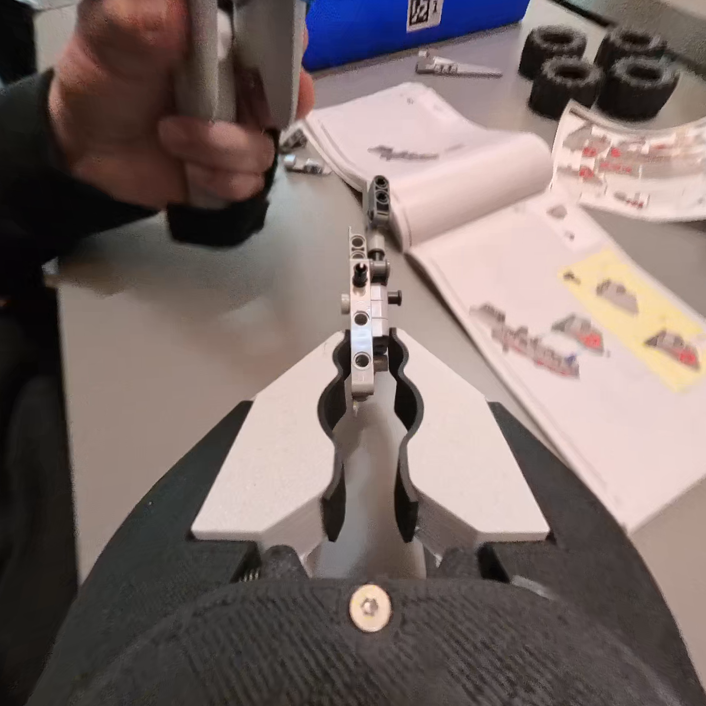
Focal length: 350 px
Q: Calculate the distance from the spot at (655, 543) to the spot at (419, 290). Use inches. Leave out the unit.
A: 6.9
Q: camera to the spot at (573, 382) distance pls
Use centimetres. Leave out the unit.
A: 18.6
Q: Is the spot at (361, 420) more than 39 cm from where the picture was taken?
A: No.
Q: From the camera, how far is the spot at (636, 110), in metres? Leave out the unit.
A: 0.295
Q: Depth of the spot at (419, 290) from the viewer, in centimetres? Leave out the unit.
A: 22.6
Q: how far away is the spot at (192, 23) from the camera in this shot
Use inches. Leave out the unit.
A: 4.5
